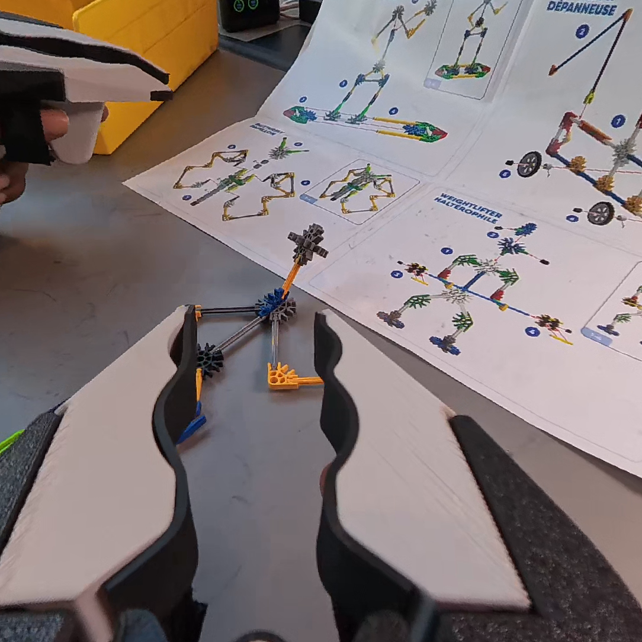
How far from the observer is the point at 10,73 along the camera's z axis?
23.3 centimetres

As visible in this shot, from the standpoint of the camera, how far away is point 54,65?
0.250 meters

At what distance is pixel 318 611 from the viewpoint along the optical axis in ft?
0.523

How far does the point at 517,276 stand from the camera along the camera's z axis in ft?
0.953

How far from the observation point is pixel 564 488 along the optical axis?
0.198 meters

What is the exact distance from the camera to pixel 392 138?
39.2 centimetres

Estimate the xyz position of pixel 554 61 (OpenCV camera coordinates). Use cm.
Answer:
(14.0, -16.0, 34.1)

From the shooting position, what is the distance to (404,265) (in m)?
0.297

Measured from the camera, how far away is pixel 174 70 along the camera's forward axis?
0.482 meters

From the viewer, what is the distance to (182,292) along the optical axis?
0.916ft
